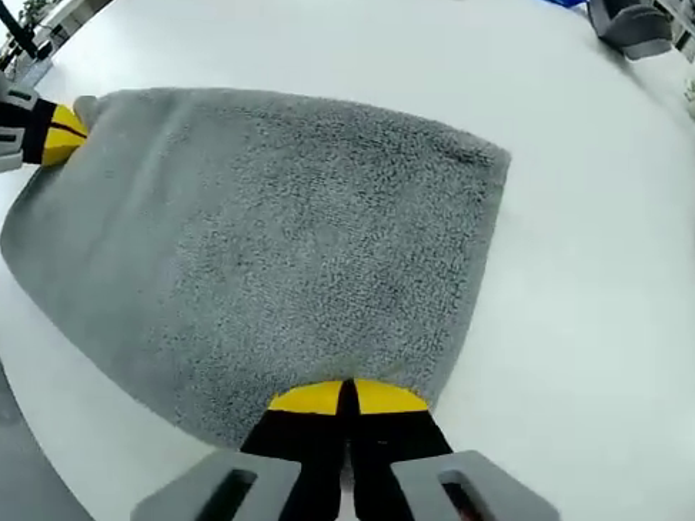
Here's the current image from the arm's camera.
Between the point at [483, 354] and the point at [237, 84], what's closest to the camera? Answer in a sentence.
Looking at the point at [483, 354] and the point at [237, 84], the camera sits closer to the point at [483, 354].

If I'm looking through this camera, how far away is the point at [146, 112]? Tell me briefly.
The point at [146, 112] sits 15.6cm from the camera.

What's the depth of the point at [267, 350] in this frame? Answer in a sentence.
The distance from the camera to the point at [267, 350] is 11.8cm.

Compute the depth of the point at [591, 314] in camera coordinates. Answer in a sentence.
The camera's distance to the point at [591, 314] comes out to 12.5cm.

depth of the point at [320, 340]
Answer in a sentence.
The camera sees the point at [320, 340] at a depth of 11.8cm.

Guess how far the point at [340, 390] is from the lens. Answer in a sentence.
The estimated depth of the point at [340, 390] from the camera is 10.0cm.

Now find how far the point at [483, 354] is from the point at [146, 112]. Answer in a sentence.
Measured point to point, the point at [146, 112] and the point at [483, 354] are 25.1cm apart.

